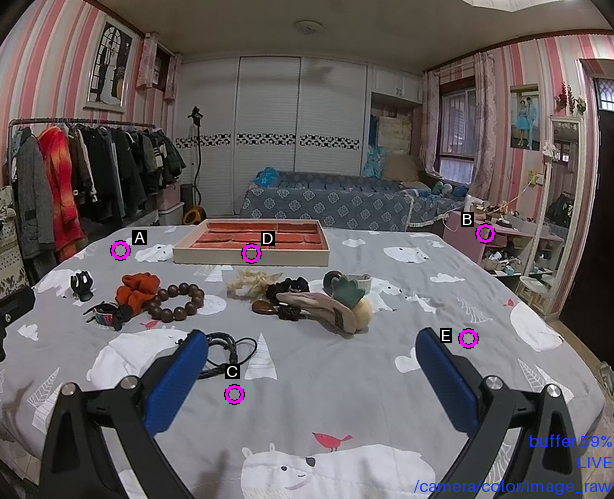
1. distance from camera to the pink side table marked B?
148.7 centimeters.
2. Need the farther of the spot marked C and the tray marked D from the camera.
The tray marked D.
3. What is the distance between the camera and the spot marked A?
52.5 centimeters.
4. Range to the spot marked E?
28.5 centimeters.
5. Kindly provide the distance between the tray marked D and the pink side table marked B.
172.5 centimeters.
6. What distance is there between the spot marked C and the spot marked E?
30.8 centimeters.
